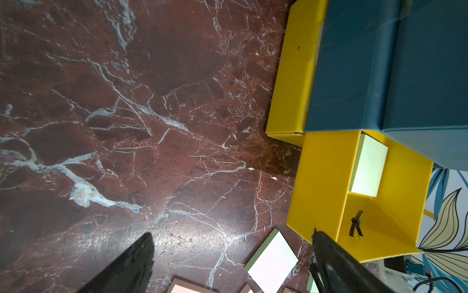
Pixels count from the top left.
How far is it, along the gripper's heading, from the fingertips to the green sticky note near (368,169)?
Approx. 0.136 m.

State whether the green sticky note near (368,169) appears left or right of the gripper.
My answer: right.

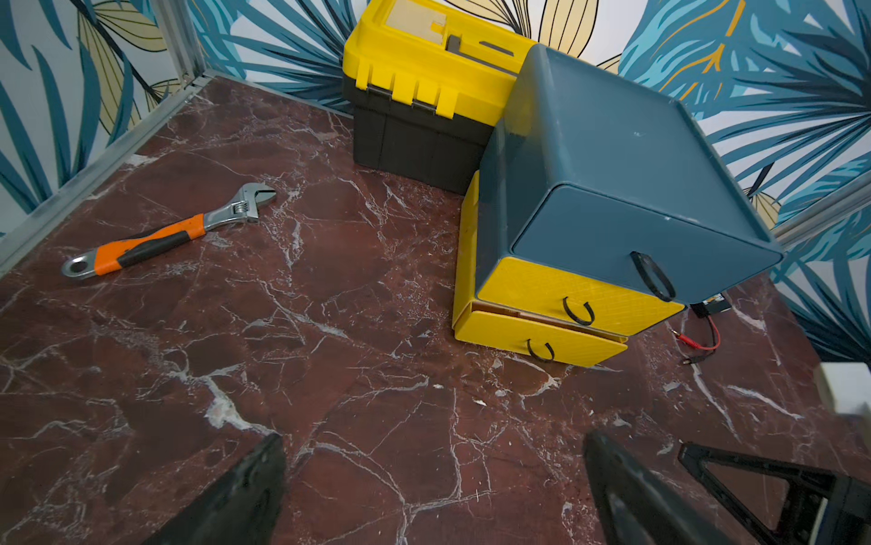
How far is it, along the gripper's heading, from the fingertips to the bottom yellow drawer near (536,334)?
Approx. 0.206 m.

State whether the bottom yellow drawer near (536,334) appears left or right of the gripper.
My answer: right.

